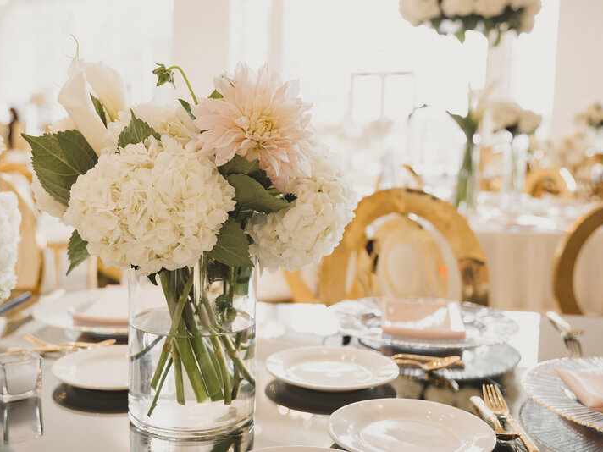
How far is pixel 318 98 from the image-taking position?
8.99 m

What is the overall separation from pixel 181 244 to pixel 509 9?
2.25 metres

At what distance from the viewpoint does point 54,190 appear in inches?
28.0

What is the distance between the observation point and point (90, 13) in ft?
31.7

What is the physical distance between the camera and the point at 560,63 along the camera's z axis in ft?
26.0

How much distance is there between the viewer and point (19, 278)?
6.81 ft

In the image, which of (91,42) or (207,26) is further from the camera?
(91,42)

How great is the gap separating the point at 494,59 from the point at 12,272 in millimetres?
7986

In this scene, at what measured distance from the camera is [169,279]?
0.72 meters

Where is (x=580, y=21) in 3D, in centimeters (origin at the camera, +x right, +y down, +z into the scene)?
(331, -243, 783)

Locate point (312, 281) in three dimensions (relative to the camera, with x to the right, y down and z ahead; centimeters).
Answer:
(4, 18, 212)

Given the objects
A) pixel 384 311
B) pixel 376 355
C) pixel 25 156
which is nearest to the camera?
pixel 376 355

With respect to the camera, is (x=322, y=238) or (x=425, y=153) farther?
(x=425, y=153)

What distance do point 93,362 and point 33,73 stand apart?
10.4 meters

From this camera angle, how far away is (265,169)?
69 centimetres

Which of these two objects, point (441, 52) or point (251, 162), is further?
point (441, 52)

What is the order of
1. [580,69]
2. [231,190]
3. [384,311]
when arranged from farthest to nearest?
1. [580,69]
2. [384,311]
3. [231,190]

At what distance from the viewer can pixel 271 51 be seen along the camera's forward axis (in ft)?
28.5

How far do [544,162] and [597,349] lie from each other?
4.20 m

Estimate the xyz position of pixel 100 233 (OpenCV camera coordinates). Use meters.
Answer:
(-0.19, 0.01, 0.64)

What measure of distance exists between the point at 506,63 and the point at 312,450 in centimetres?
821

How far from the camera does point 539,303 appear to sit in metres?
2.66

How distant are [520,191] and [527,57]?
5585 mm
